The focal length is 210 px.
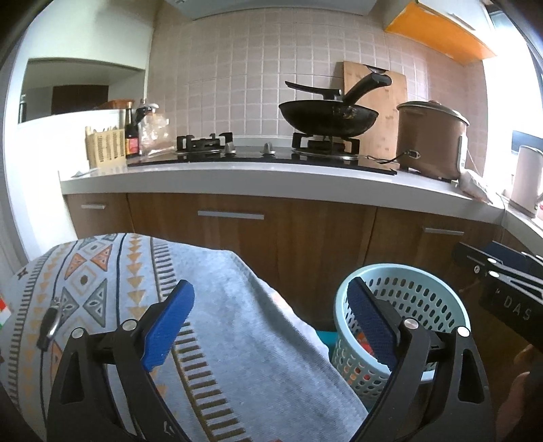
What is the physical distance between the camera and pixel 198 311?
215 millimetres

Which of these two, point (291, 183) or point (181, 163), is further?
point (181, 163)

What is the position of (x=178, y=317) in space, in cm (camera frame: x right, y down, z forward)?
(-4.7, 4.6, 9.0)

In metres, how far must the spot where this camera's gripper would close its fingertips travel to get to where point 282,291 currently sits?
0.396

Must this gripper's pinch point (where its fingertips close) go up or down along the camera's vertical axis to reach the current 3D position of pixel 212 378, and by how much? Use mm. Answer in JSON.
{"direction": "down", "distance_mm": 102}

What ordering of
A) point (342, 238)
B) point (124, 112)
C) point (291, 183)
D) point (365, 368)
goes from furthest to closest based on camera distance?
point (124, 112), point (342, 238), point (291, 183), point (365, 368)

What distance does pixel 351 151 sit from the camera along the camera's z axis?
2.067ft

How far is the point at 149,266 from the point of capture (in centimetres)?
26.2

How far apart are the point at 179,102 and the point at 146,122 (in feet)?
0.665

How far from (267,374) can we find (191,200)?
371 millimetres

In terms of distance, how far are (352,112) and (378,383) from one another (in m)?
0.574

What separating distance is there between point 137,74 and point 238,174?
1101mm

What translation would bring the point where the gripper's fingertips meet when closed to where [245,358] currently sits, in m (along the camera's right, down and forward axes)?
(-0.025, 0.092, 0.038)

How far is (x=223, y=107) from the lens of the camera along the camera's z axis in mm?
852

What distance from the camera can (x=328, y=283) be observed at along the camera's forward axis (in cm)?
47.7

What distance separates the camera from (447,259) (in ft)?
1.330

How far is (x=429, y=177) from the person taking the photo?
477 mm

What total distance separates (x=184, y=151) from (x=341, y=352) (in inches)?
26.96

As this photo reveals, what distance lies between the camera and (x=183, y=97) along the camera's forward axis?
2.753 ft

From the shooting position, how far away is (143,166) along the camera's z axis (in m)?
0.462

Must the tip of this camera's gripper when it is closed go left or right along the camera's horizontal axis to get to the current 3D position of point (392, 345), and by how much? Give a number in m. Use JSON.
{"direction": "right", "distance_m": 0.047}

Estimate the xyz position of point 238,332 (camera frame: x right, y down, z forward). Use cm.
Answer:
(-3.5, 11.3, 19.6)

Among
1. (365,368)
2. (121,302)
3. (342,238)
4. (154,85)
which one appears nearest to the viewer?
(121,302)

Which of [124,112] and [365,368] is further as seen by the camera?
[124,112]

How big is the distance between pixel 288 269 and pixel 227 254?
0.198 metres

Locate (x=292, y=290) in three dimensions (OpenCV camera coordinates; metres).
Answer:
(0.051, 0.161, 0.498)

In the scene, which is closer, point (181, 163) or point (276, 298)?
point (276, 298)
